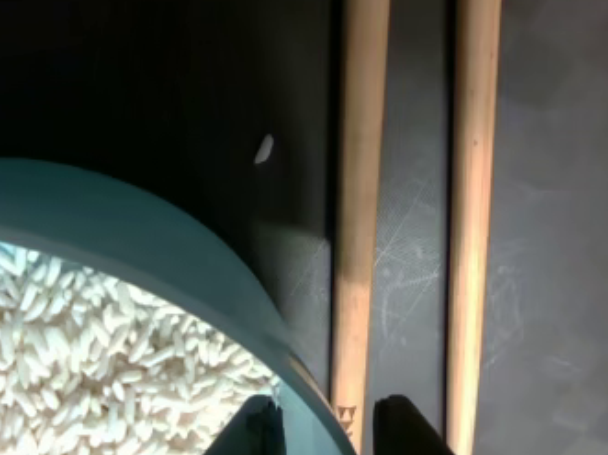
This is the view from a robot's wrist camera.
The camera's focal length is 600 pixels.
range to the bowl at x=26, y=202 (inches): 3.1
the spot at x=225, y=298 depth estimate (inches): 3.1
direct distance the spot at x=540, y=367–the bowl at x=26, y=202 (inches): 4.6
straight-line distance the spot at x=399, y=239 to the spot at x=515, y=303 (inches): 1.3
